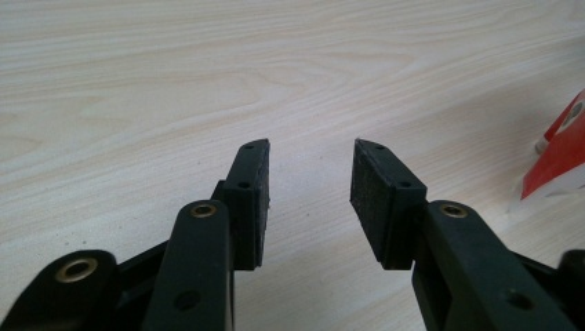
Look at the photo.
Query: what depth is the surface at 330,99 at
(in cm) Digits only.
Result: 19.0
Query: For this image, determine the depth of the pouch at 562,156. (in cm) Digits only.
Result: 14.0
Query: Are the camera and the surface at 17,219 more than 8 cm apart? Return a boolean.
Result: True
Query: please estimate depth for the surface at 160,197
(in cm) Digits only.
Result: 14.2
Query: I'd like the distance from the camera to the surface at 32,59. (in cm) Digits only.
Result: 17.2
